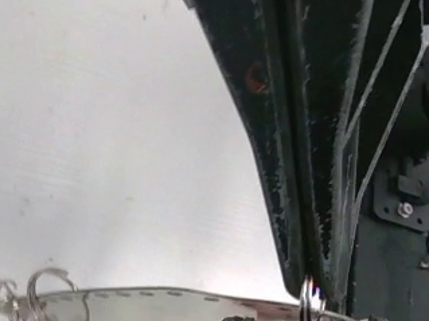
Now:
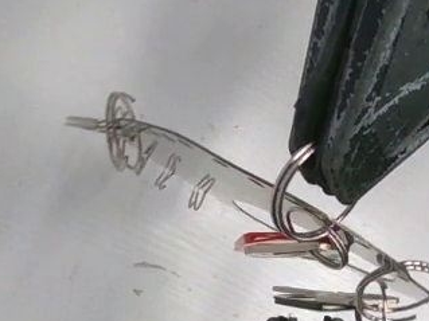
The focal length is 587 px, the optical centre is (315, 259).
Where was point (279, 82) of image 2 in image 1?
[81, 151]
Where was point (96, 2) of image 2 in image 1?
out of view
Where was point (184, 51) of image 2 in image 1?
out of view
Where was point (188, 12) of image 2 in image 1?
out of view
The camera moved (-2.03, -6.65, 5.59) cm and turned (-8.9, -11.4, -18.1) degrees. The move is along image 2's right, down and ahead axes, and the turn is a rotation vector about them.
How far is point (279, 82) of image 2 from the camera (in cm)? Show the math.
In image 1: (81, 151)
Lens distortion: small
Corrected for the turn = (81, 151) rotated by (8.9, 11.4, 18.1) degrees = (257, 12)
Shift in y = 12 - 82 = -70 px
Pixels from centre = 12 - 259 = -247 px
Depth = (focal length · move down - pixels from centre · move ahead) / shift = (587 · (-6.65) - (-247) · 5.59) / (-70) = (-3903.55 - (-1380.73)) / (-70) = -2522.82 / (-70) = 36.0 cm
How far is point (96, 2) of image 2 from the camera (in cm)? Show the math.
In image 1: out of view, so can't triangulate
Depth by eye ≈ 32.2 cm
